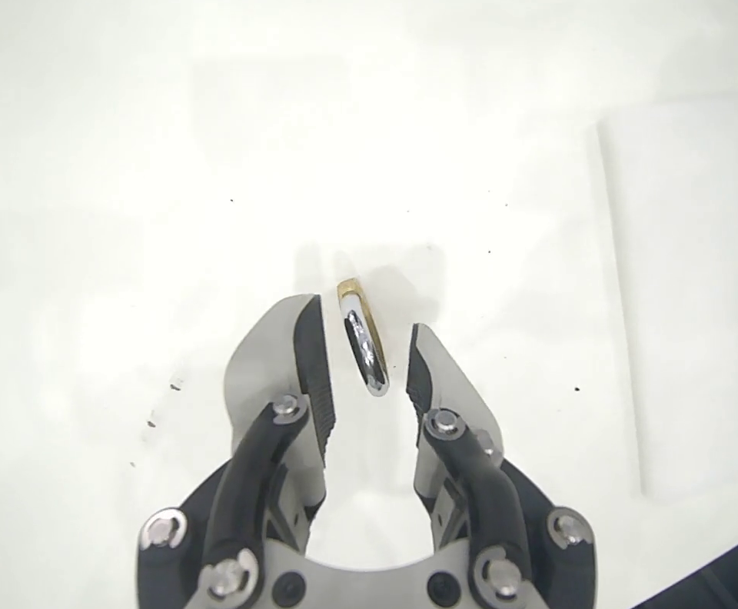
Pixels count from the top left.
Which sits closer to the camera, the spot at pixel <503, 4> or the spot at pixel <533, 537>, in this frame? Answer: The spot at pixel <533, 537>.
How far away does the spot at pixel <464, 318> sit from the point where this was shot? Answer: 17.6 cm.
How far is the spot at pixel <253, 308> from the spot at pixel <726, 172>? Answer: 23.6 cm.
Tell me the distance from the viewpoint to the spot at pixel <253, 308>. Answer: 17.3 cm.
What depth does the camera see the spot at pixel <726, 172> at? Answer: 16.8 cm.
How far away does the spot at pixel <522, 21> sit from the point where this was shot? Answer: 16.2 cm.
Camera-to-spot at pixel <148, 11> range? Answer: 15.9 cm.
